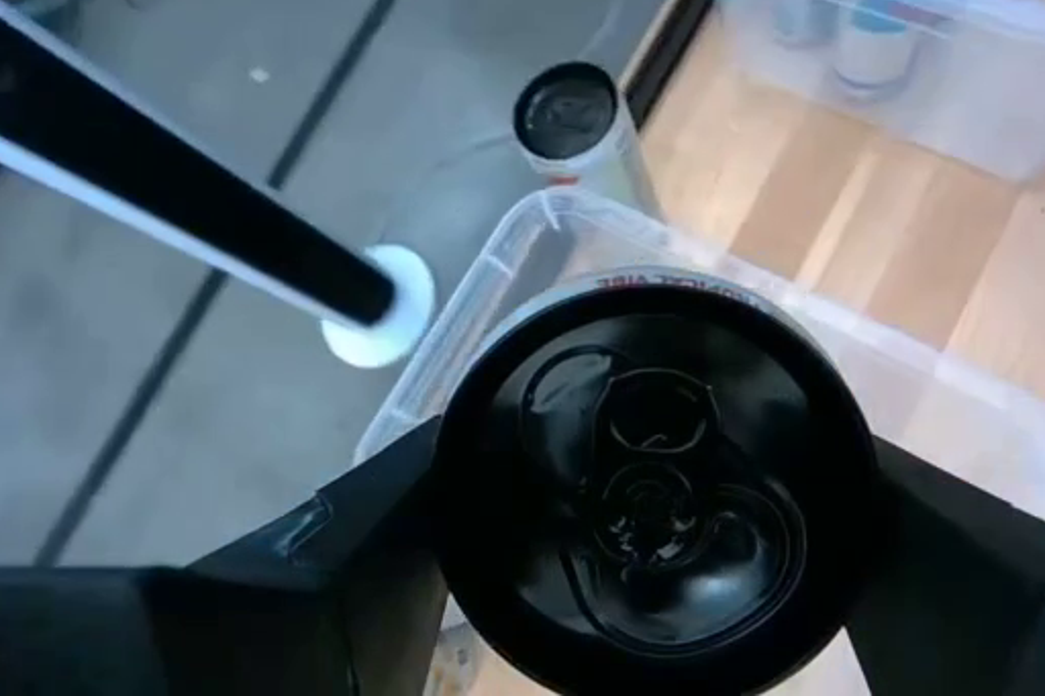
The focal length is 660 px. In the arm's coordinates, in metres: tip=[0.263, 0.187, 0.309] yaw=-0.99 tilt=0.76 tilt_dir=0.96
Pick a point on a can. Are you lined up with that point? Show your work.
Can: pixel (574, 127)
Spot straight below the gripper: (611, 450)
Error right in the picture ≈ -0.052 m
Error up in the picture ≈ 0.187 m
Picture right, in the arm's axes = (cos(yaw), sin(yaw)) = (cos(-0.99), sin(-0.99)) = (0.549, -0.836)
Picture up, in the arm's axes = (-sin(yaw), cos(yaw)) = (0.836, 0.549)
Move = error right · picture right + error up · picture up = -0.052 · (0.549, -0.836) + 0.187 · (0.836, 0.549) = (0.128, 0.146) m
Goal = tip + move = (0.263, 0.187) + (0.128, 0.146) = (0.391, 0.333) m
Length of the move = √(0.128² + 0.146²) = 0.194 m
Lined up (within 0.02 m)? 0.194 ≥ 0.02, so no
